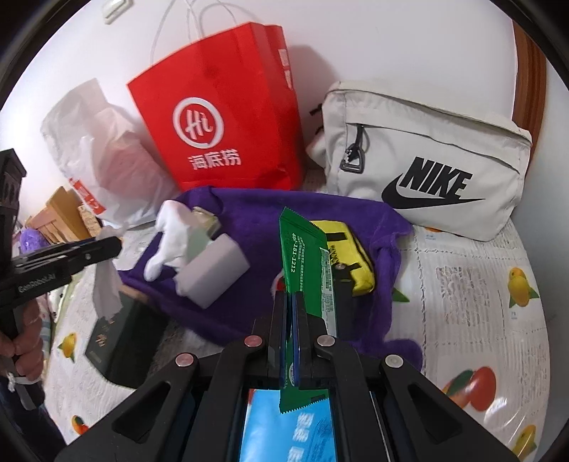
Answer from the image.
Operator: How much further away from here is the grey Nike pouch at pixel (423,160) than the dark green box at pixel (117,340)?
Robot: 4.2 cm
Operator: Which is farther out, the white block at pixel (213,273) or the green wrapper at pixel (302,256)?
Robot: The white block
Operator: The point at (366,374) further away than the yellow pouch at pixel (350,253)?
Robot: No
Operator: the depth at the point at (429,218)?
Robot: 24.6 cm
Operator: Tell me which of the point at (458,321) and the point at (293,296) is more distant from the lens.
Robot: The point at (458,321)
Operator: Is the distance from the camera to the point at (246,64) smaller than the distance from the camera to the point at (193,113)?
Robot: Yes
